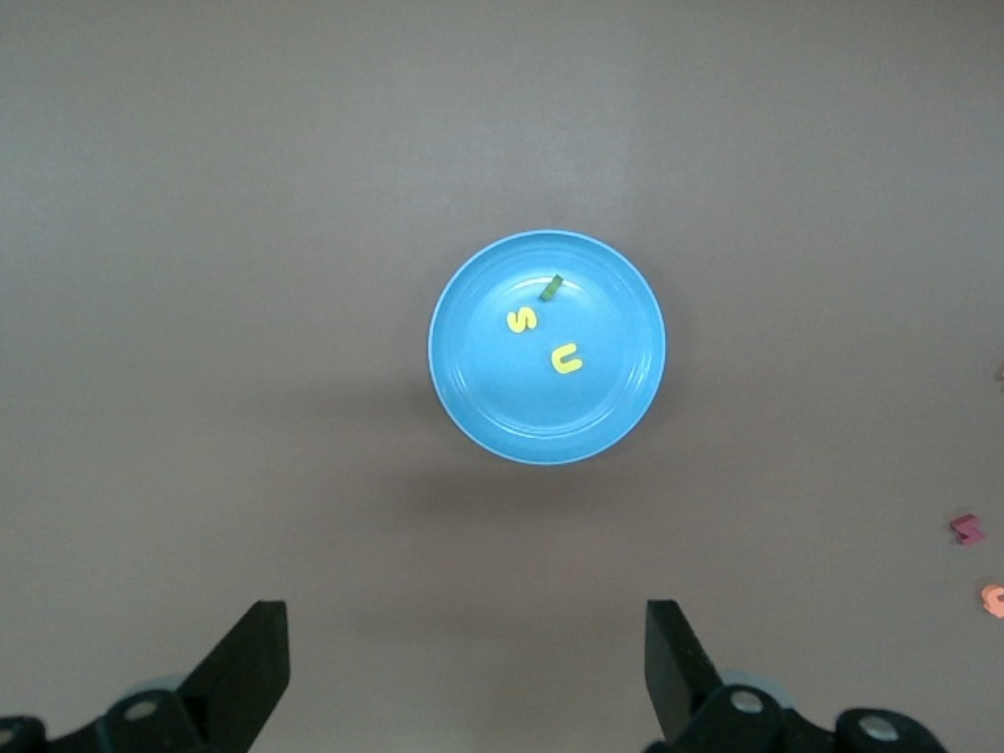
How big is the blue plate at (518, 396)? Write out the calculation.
Physical span ≈ 19.7 cm
Opposite edges: (429, 347), (665, 347)
Span in the image = 665 - 429 = 236 px
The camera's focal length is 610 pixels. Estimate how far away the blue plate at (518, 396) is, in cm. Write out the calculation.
Distance from the camera = focal length × physical span / span in the image = 610 × 19.7 / 236 = 50.9 cm
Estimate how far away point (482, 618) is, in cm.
57.9
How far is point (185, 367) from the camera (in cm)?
53.6
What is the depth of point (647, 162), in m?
0.504
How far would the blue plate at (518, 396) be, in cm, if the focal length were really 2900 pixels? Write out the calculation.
Distance from the camera = focal length × physical span / span in the image = 2900 × 19.7 / 236 = 242.1 cm
